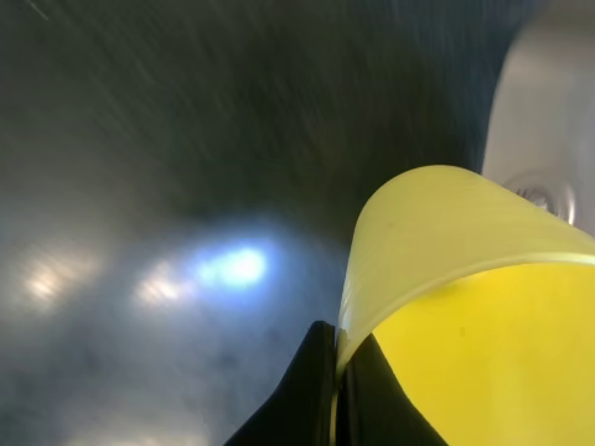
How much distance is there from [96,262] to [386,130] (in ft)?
0.415

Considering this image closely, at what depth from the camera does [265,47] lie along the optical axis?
150 millimetres

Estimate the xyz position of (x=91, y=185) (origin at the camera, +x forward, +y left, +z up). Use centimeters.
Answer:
(14.9, 7.5, 1.4)

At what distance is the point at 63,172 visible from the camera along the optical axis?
146mm

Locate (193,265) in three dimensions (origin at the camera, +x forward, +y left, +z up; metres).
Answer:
(0.164, 0.041, -0.017)

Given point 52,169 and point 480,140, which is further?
point 480,140

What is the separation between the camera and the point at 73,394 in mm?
166

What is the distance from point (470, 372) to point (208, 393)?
111mm

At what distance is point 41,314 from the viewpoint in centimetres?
15.6

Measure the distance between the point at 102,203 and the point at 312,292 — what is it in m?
0.092

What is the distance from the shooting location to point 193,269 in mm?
164

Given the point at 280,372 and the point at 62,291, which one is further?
the point at 280,372

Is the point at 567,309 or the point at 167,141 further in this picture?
the point at 167,141

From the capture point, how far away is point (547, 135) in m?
0.185

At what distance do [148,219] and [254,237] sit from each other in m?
0.041

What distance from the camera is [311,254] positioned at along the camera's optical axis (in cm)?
17.4

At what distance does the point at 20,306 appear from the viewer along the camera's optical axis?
0.154 meters

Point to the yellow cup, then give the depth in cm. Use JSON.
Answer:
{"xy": [524, 323], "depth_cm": 13.1}
